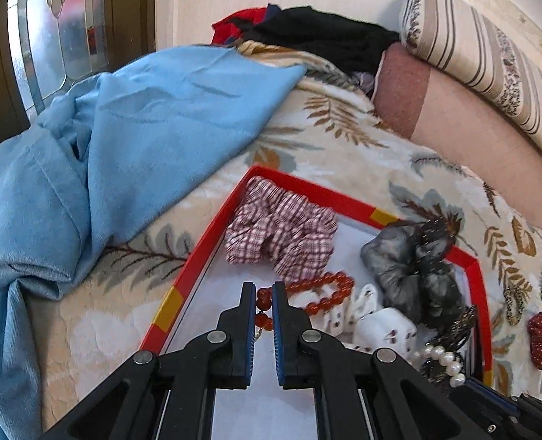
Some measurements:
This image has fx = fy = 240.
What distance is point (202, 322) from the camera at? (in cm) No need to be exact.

14

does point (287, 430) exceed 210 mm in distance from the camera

No.

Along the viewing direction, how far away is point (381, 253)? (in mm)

166

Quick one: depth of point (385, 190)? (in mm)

273

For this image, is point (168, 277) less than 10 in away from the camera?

Yes.

